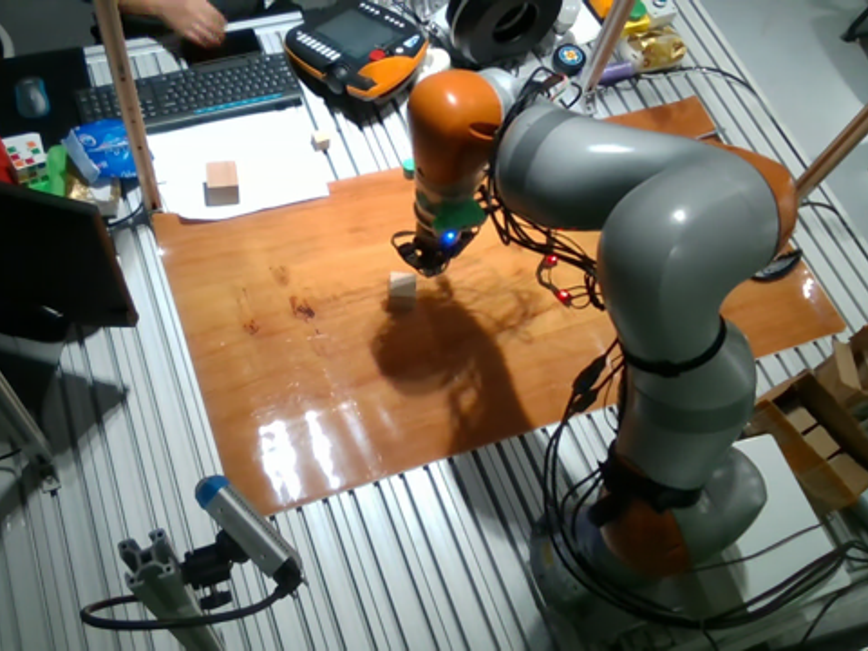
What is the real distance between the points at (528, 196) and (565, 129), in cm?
8.2
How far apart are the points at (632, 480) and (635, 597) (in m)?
0.297
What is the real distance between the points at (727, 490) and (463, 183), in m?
0.518
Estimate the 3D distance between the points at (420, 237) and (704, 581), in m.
0.637
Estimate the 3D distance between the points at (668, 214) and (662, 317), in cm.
9.7
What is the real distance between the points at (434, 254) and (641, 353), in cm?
54.7
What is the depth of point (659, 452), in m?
0.909
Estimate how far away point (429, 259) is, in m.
1.353
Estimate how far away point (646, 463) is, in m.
0.923
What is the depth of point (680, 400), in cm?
86.4
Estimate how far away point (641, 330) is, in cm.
80.5
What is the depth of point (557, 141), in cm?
89.9
